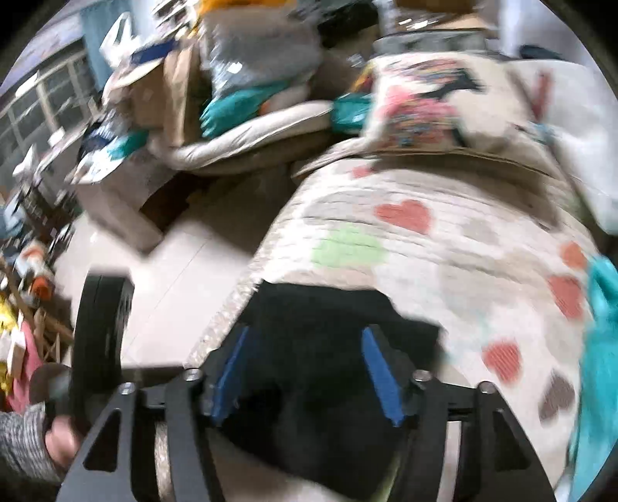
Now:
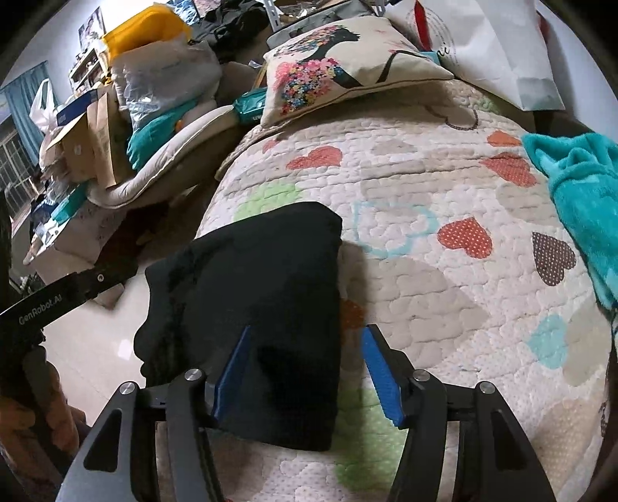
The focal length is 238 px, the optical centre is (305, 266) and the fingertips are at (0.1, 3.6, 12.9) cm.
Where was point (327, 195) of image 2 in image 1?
[407, 270]
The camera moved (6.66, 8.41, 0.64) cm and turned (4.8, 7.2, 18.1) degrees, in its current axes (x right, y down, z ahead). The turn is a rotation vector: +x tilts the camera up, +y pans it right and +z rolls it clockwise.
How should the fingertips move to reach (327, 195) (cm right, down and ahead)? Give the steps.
In image 1: (407, 270)
Lens distortion: small
Corrected for the turn = (407, 270) rotated by (-4.8, -7.2, -18.1) degrees = (373, 263)
Parallax in y = 263 - 195 = 68 px
Pixels from centre = 263 - 266 = -3 px
Depth = (focal length * move down - pixels from centre * move ahead) / parallax = (238 * 8.41 - (-3) * 0.64) / 68 = (2001.58 - (-1.92)) / 68 = 2003.5 / 68 = 29.5 cm
Right of the camera: about 2.8 cm
Down from the camera: about -8.9 cm
Offset = (right, down, depth) - fingertips = (2.8, -8.9, 29.5) - (0.1, 3.6, 12.9) = (2.7, -12.5, 16.6) cm
Is that point where the fingertips would close? no
